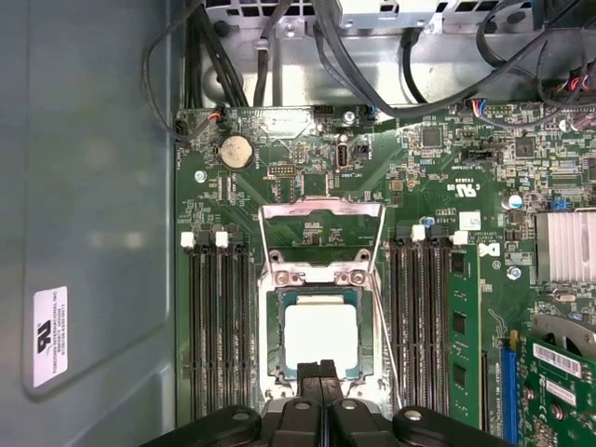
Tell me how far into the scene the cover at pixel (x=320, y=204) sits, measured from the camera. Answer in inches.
Approximately 9.1 in
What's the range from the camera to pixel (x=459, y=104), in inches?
Approximately 9.1 in
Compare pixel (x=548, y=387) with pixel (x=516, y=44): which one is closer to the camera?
Pixel (x=548, y=387)
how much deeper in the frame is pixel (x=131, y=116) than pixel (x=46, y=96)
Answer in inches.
Approximately 2.6 in
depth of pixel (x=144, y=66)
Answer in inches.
Approximately 7.6 in
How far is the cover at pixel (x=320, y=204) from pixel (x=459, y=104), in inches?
Approximately 4.3 in
